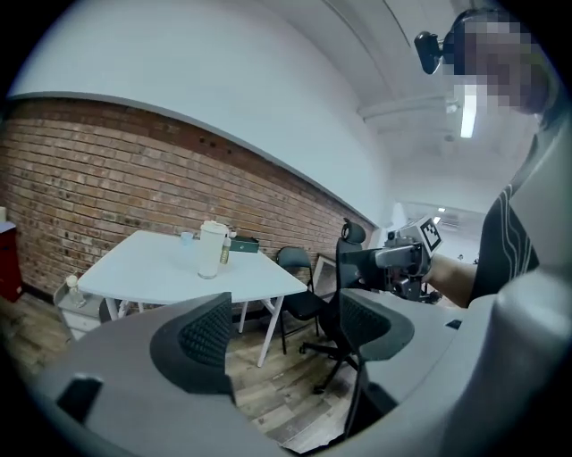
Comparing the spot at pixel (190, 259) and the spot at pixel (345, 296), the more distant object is the spot at pixel (190, 259).
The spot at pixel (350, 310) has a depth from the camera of seventy millimetres.
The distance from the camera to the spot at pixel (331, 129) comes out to one thousand one hundred twenty-one millimetres.
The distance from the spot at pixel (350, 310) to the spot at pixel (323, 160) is one thousand two hundred eighty-one millimetres.
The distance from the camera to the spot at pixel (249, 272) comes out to five hundred sixty-three millimetres.
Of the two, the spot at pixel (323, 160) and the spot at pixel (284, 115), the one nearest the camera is the spot at pixel (284, 115).
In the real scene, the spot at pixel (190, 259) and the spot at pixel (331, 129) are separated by one thousand five hundred eighteen millimetres, point to point.
